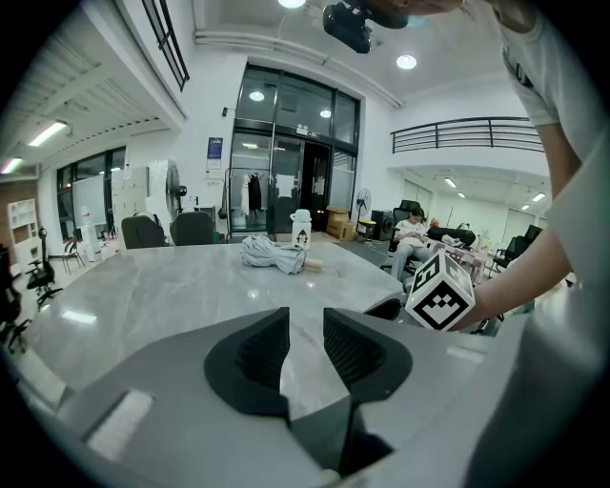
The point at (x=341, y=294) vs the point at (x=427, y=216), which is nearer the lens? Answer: the point at (x=341, y=294)
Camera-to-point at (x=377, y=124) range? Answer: about 3.59m
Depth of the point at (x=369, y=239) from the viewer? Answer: about 3.75m
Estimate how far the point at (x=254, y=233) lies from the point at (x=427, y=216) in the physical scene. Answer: about 7.72m
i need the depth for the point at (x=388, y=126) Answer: about 3.74m
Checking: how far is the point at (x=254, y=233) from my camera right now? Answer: about 3.40m
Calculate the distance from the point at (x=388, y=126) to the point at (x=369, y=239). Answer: about 4.04m
